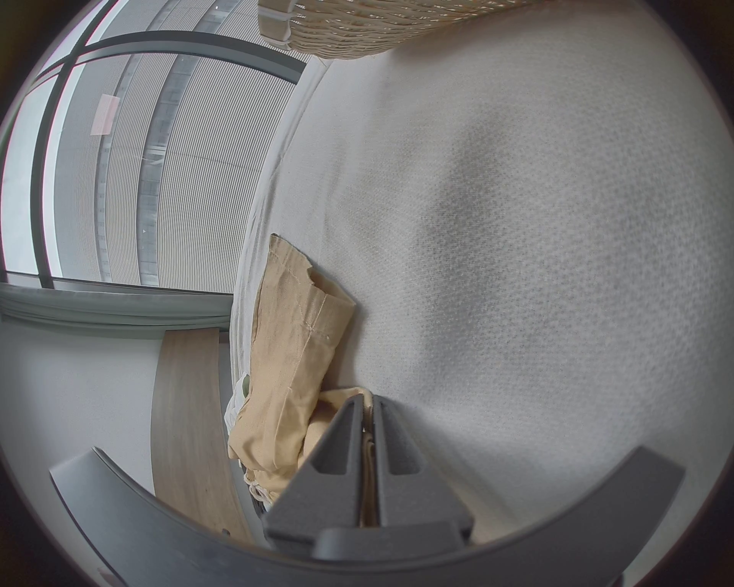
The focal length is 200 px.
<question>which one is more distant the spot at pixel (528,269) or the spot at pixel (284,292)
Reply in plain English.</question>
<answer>Of the spot at pixel (528,269) and the spot at pixel (284,292), the one sitting further away is the spot at pixel (284,292).</answer>
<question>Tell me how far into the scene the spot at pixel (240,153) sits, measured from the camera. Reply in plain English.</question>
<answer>From the lens, the spot at pixel (240,153) is about 790 millimetres away.</answer>
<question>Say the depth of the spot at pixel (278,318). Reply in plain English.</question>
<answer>In camera coordinates, the spot at pixel (278,318) has a depth of 175 millimetres.</answer>
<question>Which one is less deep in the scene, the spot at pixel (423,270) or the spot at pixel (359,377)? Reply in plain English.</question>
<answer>The nearer to the camera, of the spot at pixel (423,270) and the spot at pixel (359,377), is the spot at pixel (423,270).</answer>
